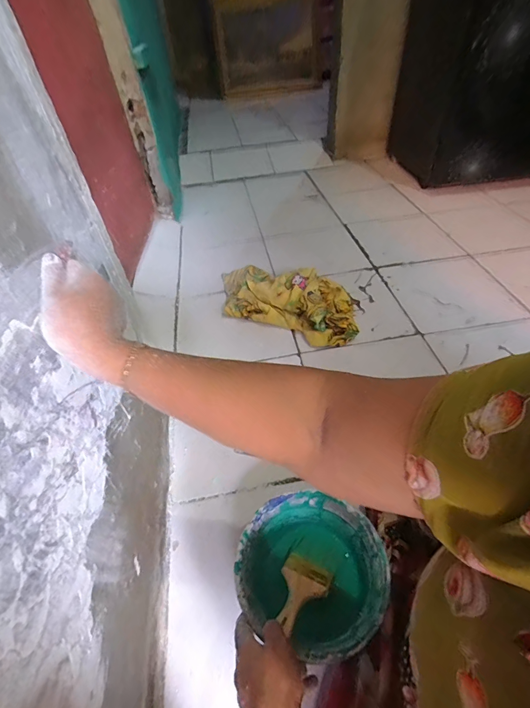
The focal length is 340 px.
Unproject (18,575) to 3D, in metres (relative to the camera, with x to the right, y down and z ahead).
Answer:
(-0.173, 0.156, 0.240)

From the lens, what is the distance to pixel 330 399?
293 mm

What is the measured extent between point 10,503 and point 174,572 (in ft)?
1.260

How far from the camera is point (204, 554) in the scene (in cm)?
55.9

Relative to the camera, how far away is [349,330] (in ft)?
2.746

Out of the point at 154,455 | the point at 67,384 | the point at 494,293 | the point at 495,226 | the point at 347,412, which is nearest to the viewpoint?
the point at 347,412

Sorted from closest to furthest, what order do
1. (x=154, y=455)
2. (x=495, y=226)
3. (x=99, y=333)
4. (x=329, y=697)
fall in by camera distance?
(x=99, y=333) → (x=329, y=697) → (x=154, y=455) → (x=495, y=226)

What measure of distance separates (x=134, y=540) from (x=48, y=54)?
2.990 feet

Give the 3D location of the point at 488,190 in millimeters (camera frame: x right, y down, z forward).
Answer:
(936, -683, 1431)

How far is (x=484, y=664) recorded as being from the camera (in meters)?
0.205

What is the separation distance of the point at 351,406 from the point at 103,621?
0.327 metres

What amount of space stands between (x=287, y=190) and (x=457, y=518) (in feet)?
5.627

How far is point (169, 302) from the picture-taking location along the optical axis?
1.024 meters

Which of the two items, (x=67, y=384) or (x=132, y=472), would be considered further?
(x=132, y=472)

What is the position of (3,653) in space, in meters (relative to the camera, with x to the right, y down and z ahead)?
(-0.166, 0.190, 0.217)

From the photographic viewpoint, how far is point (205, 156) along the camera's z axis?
1978 millimetres

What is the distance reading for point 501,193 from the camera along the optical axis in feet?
4.699

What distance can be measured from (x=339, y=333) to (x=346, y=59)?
1680mm

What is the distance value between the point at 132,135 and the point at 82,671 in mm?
1411

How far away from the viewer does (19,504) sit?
0.830 ft

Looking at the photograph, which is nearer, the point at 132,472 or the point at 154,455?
the point at 132,472

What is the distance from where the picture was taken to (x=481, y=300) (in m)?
0.944

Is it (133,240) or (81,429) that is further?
(133,240)
